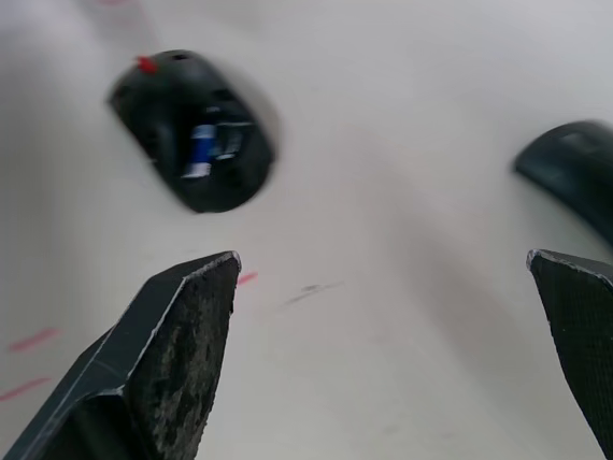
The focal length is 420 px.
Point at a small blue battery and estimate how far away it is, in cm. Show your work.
Pixel: (204, 132)
Opposite edges: (195, 178), (207, 124)
Span in the image = √((207 - 195)² + (178 - 124)²) = 55 px
Physical span ≈ 2.7 cm
Depth = focal length × physical span / span in the image = 420 × 2.7 / 55 = 20.6 cm
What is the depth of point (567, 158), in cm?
19.7
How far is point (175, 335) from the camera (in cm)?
6.6
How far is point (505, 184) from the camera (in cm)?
20.1
